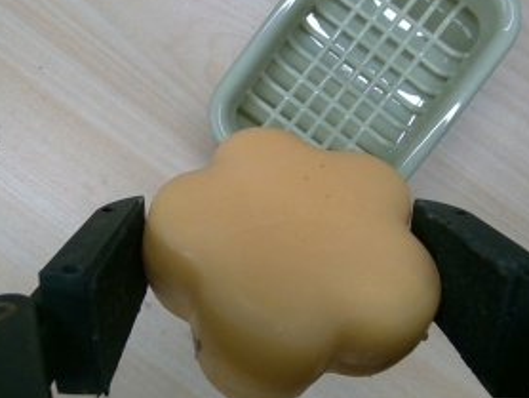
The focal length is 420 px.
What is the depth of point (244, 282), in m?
0.071
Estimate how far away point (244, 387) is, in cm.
7.4
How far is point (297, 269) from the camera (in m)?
0.072
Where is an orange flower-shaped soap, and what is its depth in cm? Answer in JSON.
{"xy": [290, 265], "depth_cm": 7.2}
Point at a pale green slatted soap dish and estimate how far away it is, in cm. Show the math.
Location: (377, 48)
Endpoints: (255, 35), (481, 81)
Size in pixels = √((481 − 255)² + (81 − 35)²) = 231 px
Actual size ≈ 9.4 cm
Depth = focal length × actual size / size in pixels = 420 × 9.4 / 231 = 17.1 cm
